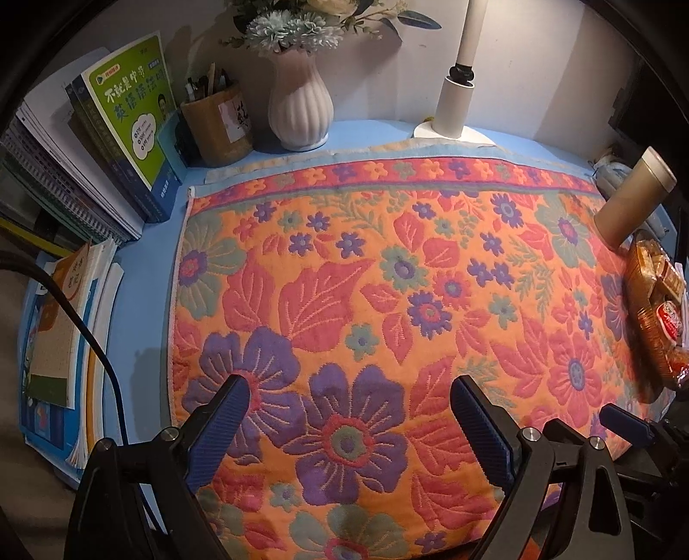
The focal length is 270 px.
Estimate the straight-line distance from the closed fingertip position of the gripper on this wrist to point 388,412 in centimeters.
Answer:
9.1

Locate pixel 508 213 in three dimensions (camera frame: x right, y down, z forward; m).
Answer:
(0.210, -0.120, 0.283)

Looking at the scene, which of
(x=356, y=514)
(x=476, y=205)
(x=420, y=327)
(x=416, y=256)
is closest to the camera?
(x=356, y=514)

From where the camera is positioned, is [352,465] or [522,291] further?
[522,291]

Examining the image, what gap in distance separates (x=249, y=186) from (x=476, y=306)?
0.965ft

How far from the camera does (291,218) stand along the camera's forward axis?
0.27m

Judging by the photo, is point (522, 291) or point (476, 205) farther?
point (476, 205)

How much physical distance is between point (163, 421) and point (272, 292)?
17.4 cm

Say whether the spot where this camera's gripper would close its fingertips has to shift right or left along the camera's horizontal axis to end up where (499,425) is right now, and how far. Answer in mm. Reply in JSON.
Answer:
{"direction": "right", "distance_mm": 52}

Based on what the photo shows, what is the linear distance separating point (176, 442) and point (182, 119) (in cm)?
47.5

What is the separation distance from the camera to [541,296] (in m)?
0.24

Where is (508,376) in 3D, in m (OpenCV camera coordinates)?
(0.149, 0.066, 0.206)

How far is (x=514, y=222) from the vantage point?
0.28m

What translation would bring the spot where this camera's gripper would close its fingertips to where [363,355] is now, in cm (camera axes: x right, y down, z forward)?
(1.4, 0.7, 8.6)

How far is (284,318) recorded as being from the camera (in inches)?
8.95

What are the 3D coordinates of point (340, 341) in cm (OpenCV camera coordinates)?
(-0.5, 3.0, 22.1)

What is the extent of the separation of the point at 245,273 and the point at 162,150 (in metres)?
0.25

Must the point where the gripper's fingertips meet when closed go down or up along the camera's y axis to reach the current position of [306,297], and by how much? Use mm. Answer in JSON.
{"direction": "up", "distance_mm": 42}

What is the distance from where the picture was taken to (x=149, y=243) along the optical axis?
285 mm

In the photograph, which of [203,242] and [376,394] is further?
[203,242]

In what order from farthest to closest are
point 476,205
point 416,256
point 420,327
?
point 476,205 → point 416,256 → point 420,327

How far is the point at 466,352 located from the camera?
0.22 meters

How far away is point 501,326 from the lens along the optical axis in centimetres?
22.5

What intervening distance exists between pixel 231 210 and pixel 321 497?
1.015 ft

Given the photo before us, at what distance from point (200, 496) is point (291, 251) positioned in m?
0.25

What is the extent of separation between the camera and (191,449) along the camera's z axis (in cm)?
6.3

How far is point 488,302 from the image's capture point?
235 mm
